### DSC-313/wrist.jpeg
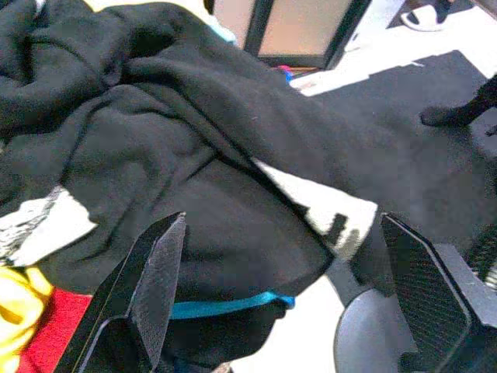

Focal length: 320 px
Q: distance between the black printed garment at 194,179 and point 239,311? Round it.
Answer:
4 inches
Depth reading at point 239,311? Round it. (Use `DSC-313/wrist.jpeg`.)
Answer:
7 inches
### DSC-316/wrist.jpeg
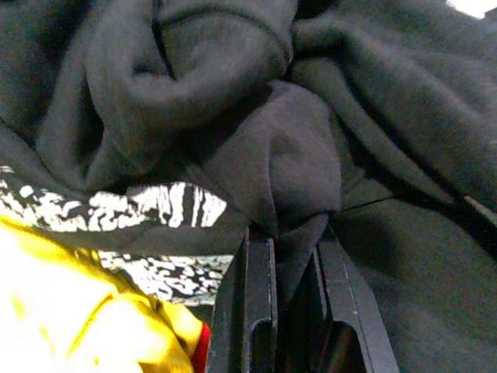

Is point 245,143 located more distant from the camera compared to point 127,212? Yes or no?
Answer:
No
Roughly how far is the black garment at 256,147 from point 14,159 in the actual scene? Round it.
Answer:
3 inches
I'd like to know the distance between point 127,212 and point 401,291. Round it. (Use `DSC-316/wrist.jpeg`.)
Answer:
4 inches
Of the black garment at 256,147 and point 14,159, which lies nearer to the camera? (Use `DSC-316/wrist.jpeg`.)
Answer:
The black garment at 256,147
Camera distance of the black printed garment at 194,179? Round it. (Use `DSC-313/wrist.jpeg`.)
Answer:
6 inches
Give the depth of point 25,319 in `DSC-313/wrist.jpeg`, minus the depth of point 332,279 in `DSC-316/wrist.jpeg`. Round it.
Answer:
3 inches
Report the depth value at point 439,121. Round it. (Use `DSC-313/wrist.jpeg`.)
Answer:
44 inches
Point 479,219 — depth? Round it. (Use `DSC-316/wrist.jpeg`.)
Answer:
4 inches
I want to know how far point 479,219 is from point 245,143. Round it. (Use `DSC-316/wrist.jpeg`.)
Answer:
3 inches
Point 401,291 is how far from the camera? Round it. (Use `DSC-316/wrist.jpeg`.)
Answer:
4 inches
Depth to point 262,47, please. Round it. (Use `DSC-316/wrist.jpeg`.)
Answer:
3 inches
